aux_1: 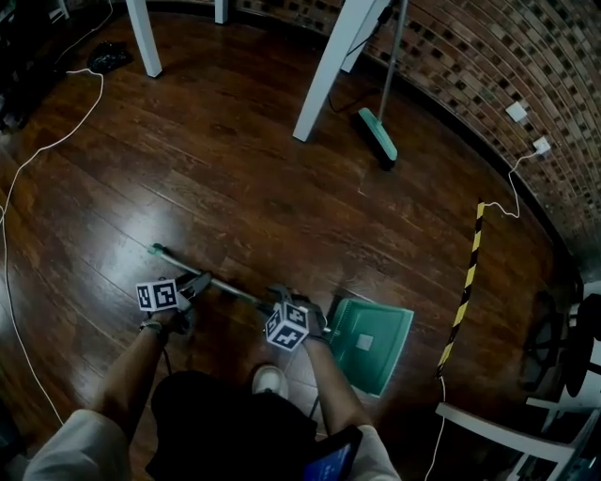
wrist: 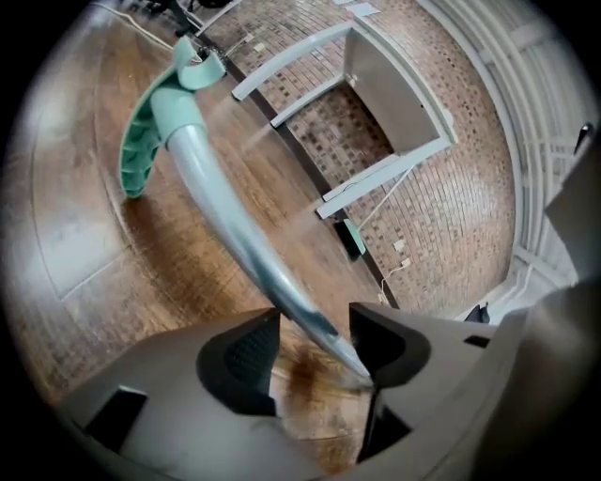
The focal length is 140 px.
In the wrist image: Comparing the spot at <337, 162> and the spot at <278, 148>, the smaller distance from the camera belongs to the spot at <278, 148>.
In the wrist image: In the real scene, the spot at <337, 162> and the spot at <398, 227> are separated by 0.76m, point to point.
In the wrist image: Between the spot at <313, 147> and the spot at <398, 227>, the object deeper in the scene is the spot at <398, 227>.
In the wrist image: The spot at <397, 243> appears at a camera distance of 1.18m.
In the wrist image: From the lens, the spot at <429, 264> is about 1.22m away.
